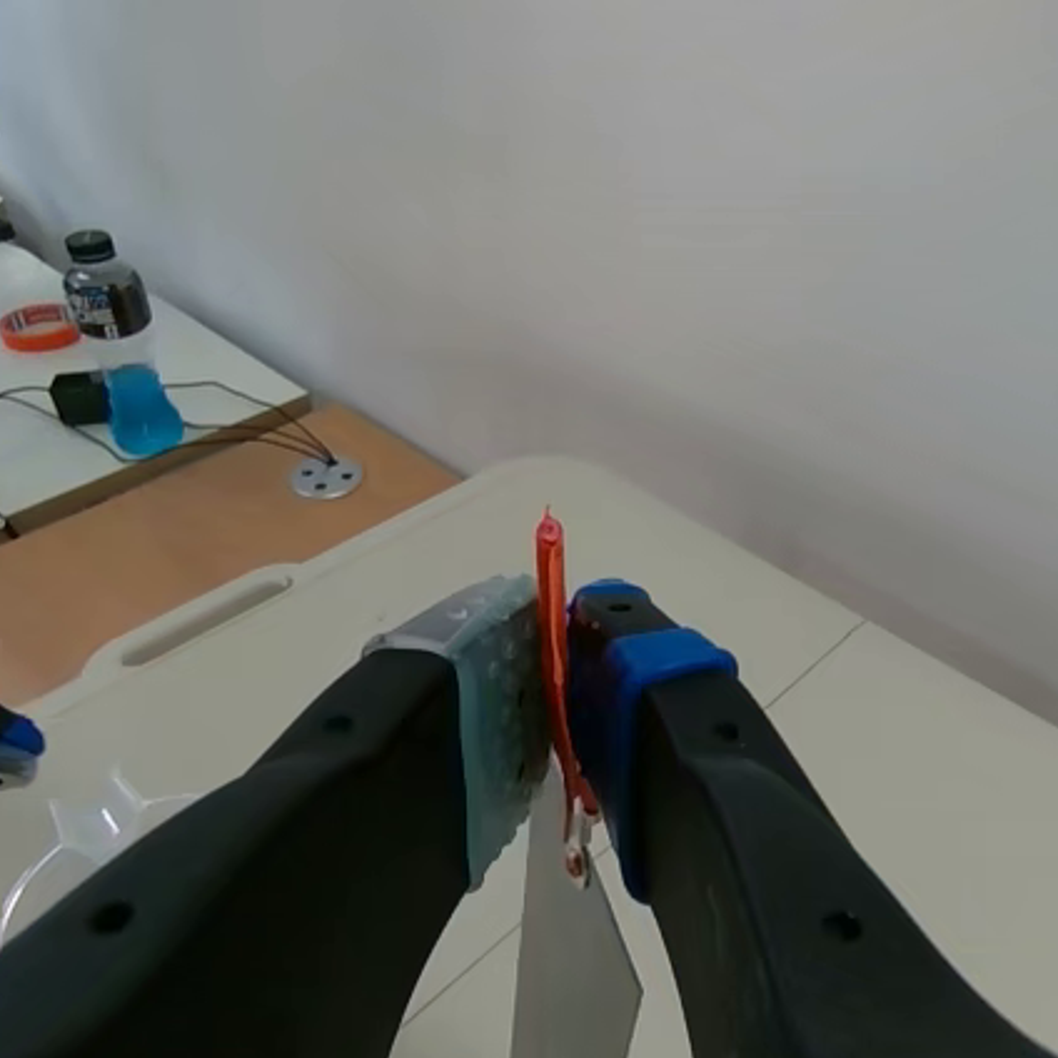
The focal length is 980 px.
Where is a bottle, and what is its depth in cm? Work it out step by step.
Position in the image: (106, 293)
Edges: (84, 229), (158, 452)
Apparent size = sqrt((158 - 84)^2 + (452 - 229)^2) = 235 px
Actual size ≈ 22.9 cm
Depth = focal length * actual size / apparent size = 980 * 22.9 / 235 = 95.5 cm
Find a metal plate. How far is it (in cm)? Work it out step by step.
Position in the image: (318, 480)
Edges: (290, 479), (360, 479)
Apparent size = 360 - 290 = 70 px
Actual size ≈ 7.3 cm
Depth = focal length * actual size / apparent size = 980 * 7.3 / 70 = 102.2 cm
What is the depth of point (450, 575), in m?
0.601
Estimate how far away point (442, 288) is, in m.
0.924
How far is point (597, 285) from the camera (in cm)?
79.5
